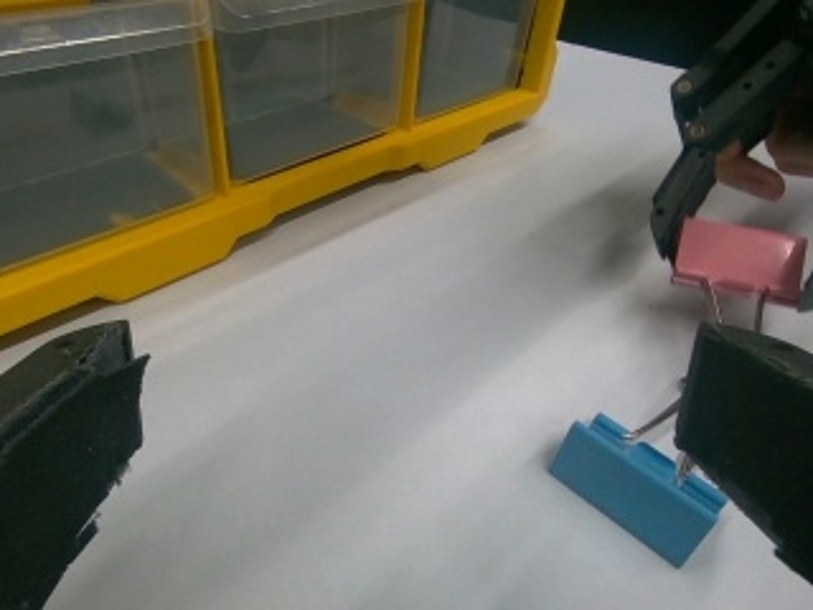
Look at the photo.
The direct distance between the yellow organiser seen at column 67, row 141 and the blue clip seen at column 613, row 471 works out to 20.4 cm.
